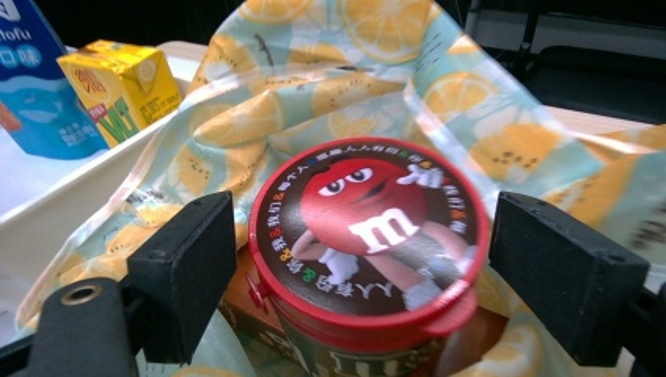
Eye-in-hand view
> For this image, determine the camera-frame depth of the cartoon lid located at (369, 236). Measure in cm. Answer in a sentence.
Seen from the camera, the cartoon lid located at (369, 236) lies at a depth of 8.8 cm.
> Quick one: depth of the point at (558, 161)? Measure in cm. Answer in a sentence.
The point at (558, 161) appears at a camera distance of 12.1 cm.
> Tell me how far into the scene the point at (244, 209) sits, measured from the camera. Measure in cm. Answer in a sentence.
The point at (244, 209) lies at roughly 17.9 cm from the camera.
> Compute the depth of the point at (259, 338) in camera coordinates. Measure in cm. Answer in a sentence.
The image puts the point at (259, 338) at a depth of 16.5 cm.
